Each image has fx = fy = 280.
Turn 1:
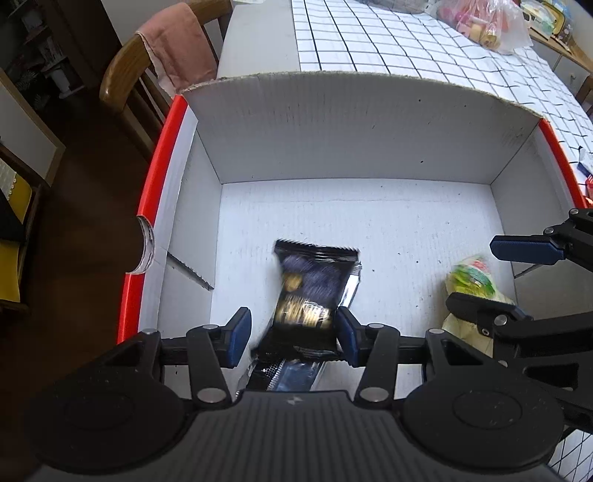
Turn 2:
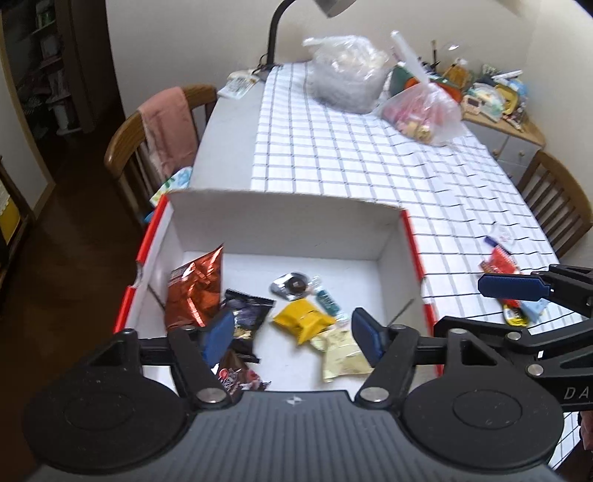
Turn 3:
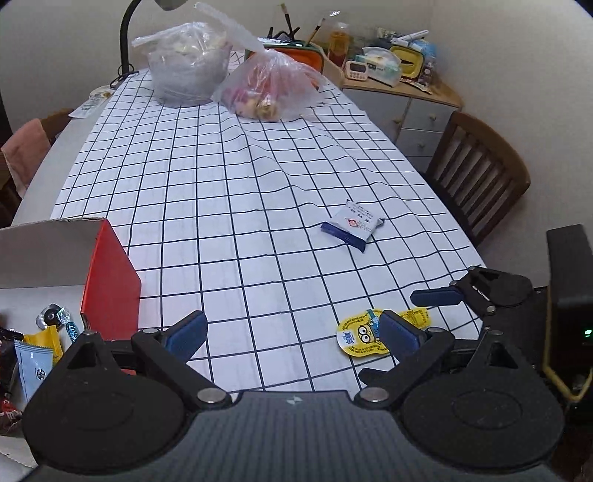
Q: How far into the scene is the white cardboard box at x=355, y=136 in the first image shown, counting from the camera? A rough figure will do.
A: 19 cm
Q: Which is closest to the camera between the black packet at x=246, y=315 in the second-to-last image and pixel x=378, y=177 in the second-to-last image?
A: The black packet at x=246, y=315 in the second-to-last image
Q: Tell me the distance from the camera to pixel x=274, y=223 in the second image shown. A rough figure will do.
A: 32 cm
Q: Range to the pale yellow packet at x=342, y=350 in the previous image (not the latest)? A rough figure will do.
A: 25 cm
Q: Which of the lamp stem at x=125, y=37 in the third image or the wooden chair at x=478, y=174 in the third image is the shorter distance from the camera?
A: The lamp stem
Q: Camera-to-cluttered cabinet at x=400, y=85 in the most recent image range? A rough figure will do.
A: 83 cm
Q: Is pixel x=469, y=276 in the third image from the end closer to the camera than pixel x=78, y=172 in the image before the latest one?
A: Yes
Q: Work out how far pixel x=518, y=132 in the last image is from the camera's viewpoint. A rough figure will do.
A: 66 cm
